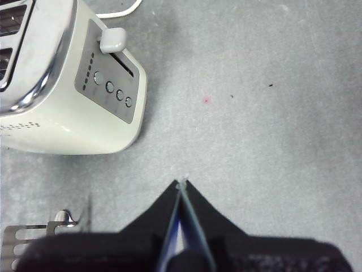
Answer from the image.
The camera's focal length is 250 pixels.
width of the lever at 113,40 in scene (millimetres) = 28
